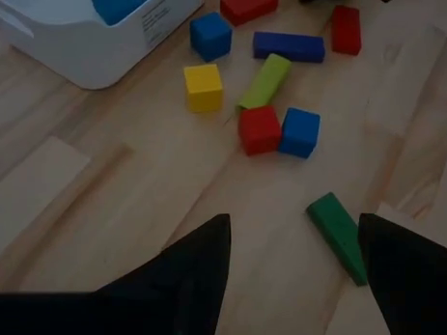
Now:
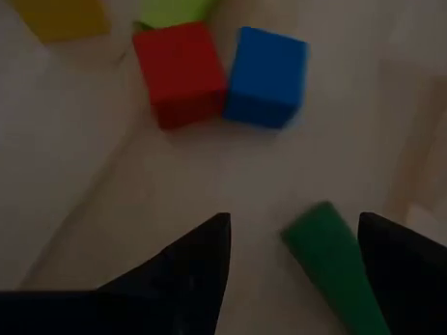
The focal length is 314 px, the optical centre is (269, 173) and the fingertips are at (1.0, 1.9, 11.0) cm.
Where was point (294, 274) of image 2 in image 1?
[313, 231]
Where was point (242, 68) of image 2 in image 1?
[289, 125]
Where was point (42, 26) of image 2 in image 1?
[195, 106]
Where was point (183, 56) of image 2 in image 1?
[263, 120]
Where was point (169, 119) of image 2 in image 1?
[251, 150]
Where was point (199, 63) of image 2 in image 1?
[269, 123]
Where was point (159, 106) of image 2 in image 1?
[250, 143]
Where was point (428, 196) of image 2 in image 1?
[391, 198]
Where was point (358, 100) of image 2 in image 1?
[349, 145]
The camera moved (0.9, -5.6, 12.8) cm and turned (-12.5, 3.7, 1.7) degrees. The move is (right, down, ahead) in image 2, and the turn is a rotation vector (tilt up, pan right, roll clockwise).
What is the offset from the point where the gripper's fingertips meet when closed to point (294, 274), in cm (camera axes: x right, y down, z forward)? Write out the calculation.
Match in image 1: (313, 231)
Lens distortion: small
Without the rotation = (313, 231) rotated by (12.5, -3.7, -1.7) degrees = (293, 161)
Shift in y = 161 - 274 = -113 px
Pixels from centre = 161 - 173 = -12 px
Depth = (focal length × move down - pixels from centre × move ahead) / shift = (314 × (-5.6) - (-12) × 12.8) / (-113) = (-1758.4 - (-153.6)) / (-113) = -1604.8 / (-113) = 14.2 cm
Right of the camera = (x - centre x) × depth / focal length = (294 - 269) × 14.2 / 314 = 1.1 cm
Down from the camera = (y - centre y) × depth / focal length = (274 - 173) × 14.2 / 314 = 4.6 cm
Offset = (right, down, depth) - fingertips = (1.1, 4.6, 14.2) - (1.0, 1.9, 11.0) = (0.1, 2.7, 3.2) cm
Between the fingers? no
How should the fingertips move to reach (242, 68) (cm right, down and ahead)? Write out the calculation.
Match in image 1: (289, 125)
Lens distortion: small
Without the rotation = (289, 125) rotated by (12.5, -3.7, -1.7) degrees = (267, 51)
Shift in x = 267 - 242 = 25 px
Pixels from centre = 267 - 269 = -2 px
Depth = (focal length × move right - pixels from centre × move ahead) / shift = (314 × 0.9 - (-2) × 12.8) / 25 = (282.6 - (-25.6)) / 25 = 308.2 / 25 = 12.3 cm
Right of the camera = (x - centre x) × depth / focal length = (242 - 269) × 12.3 / 314 = -1.1 cm
Down from the camera = (y - centre y) × depth / focal length = (68 - 173) × 12.3 / 314 = -4.1 cm
Offset = (right, down, depth) - fingertips = (-1.1, -4.1, 12.3) - (1.0, 1.9, 11.0) = (-2.1, -6.0, 1.3) cm
Between the fingers? no
